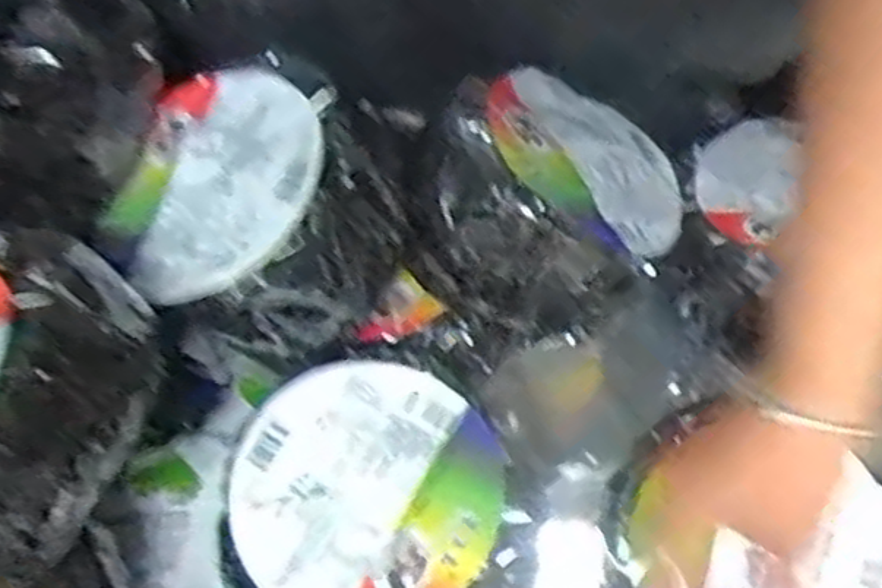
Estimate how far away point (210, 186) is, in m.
0.547
